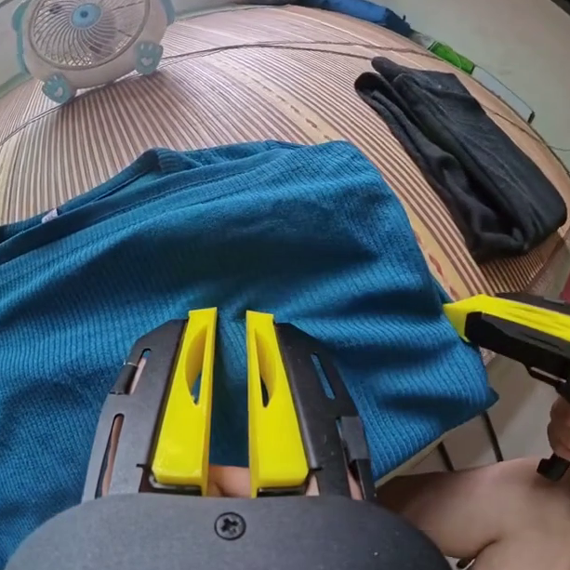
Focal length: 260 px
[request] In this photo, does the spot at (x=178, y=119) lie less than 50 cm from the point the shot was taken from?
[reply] Yes.
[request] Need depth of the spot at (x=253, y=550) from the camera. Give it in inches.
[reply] About 1.4 in.
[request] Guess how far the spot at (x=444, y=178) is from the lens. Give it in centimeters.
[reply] About 28.3 cm.
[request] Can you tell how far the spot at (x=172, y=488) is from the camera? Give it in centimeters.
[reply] About 5.0 cm.
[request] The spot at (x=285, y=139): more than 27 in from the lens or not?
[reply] No.
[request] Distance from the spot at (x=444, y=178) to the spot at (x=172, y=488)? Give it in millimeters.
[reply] About 373 mm.
